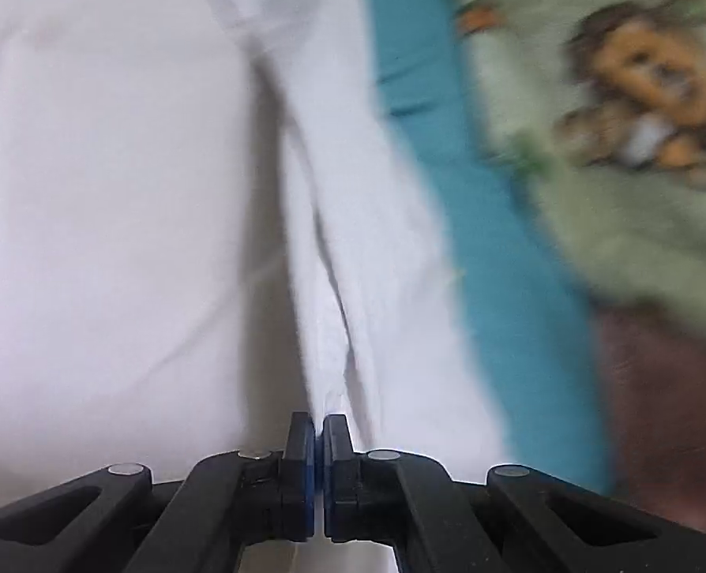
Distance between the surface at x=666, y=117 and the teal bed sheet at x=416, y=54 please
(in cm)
roughly 20.8cm
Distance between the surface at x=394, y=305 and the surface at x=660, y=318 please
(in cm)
roughly 24.0cm
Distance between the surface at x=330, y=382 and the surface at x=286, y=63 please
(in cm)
roughly 17.5cm
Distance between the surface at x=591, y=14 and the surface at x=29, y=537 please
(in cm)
roughly 54.0cm
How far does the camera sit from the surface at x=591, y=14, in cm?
roughly 45.4cm
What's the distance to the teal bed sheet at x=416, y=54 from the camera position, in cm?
roughly 41.7cm
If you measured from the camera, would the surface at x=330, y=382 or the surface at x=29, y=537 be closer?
the surface at x=29, y=537
